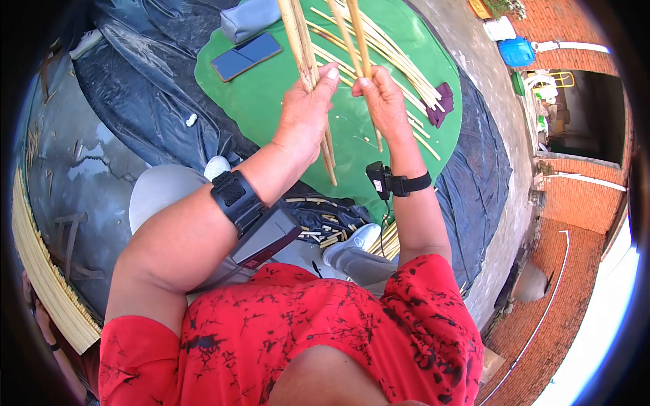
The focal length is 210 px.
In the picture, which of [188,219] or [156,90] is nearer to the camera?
[188,219]

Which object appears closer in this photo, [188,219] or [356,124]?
[188,219]

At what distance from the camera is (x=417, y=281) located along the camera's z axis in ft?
0.83

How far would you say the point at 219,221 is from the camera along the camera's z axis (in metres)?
0.17

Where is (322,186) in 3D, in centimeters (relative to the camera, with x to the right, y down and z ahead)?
(-0.9, -3.5, 52.0)

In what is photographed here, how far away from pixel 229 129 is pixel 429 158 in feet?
2.14

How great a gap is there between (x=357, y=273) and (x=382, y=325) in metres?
0.43

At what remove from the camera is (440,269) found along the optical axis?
0.26 m

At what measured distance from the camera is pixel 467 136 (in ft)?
3.62

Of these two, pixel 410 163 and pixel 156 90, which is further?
pixel 156 90

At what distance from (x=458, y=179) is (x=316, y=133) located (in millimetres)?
1224

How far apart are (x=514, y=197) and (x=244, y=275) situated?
2988 mm

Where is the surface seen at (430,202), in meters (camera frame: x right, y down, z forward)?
(0.167, 0.003, 0.305)

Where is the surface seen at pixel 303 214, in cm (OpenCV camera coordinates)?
(-8.0, 4.9, 71.3)

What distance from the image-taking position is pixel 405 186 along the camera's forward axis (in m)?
0.31

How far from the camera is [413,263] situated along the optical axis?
298 mm

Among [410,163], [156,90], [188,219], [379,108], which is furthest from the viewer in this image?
[156,90]

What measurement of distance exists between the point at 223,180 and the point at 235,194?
20 millimetres

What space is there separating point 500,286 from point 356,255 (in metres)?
3.59

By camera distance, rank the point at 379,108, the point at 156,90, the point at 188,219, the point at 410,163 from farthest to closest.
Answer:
1. the point at 156,90
2. the point at 410,163
3. the point at 379,108
4. the point at 188,219

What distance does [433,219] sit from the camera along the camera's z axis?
1.014ft

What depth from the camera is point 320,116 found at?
20.1cm

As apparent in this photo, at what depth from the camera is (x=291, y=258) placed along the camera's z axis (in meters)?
0.75
